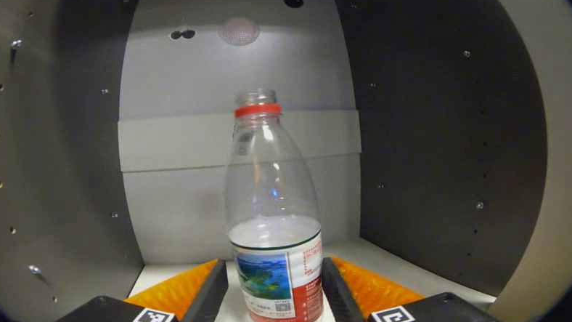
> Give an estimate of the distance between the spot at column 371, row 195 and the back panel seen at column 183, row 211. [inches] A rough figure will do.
11
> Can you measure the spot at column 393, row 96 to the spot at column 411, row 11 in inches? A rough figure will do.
5
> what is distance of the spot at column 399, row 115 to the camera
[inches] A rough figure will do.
11
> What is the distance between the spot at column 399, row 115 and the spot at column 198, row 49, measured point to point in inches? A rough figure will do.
12
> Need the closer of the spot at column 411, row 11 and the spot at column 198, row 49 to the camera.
spot at column 411, row 11
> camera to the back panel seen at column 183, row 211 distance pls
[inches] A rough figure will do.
12
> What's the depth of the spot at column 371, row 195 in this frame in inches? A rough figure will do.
14
